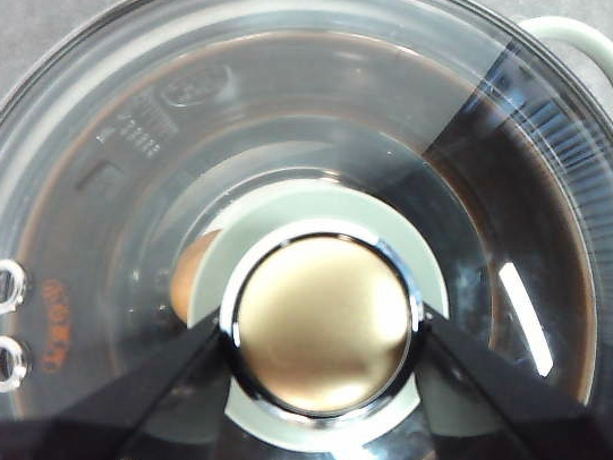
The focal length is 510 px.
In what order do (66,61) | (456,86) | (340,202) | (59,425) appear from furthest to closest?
(456,86), (66,61), (340,202), (59,425)

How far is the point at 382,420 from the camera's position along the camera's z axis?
135mm

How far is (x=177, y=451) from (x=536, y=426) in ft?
0.233

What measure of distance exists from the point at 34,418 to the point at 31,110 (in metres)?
0.123

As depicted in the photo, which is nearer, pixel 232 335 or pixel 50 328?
pixel 232 335

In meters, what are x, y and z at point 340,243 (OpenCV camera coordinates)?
(0.008, 0.003, 0.120)

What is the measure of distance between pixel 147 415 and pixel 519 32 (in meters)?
0.167

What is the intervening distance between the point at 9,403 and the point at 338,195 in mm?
131

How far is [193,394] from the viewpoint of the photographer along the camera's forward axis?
109 millimetres

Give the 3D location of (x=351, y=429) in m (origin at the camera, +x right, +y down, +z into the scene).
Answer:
(0.012, 0.051, 0.133)

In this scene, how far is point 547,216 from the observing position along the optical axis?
194 millimetres

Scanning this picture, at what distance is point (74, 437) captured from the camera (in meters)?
0.076

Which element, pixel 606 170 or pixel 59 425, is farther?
pixel 606 170

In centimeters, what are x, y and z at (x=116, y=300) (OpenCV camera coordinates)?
(-7.5, 2.8, 20.7)

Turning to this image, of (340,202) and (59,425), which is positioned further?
(340,202)

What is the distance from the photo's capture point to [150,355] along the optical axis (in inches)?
4.02

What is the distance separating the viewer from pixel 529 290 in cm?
20.5

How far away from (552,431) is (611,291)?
0.408 feet

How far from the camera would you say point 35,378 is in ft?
0.598

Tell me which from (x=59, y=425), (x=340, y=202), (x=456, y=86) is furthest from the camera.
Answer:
(x=456, y=86)

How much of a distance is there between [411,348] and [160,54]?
0.132 metres

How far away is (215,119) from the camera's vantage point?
203mm

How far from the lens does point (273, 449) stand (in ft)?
0.581
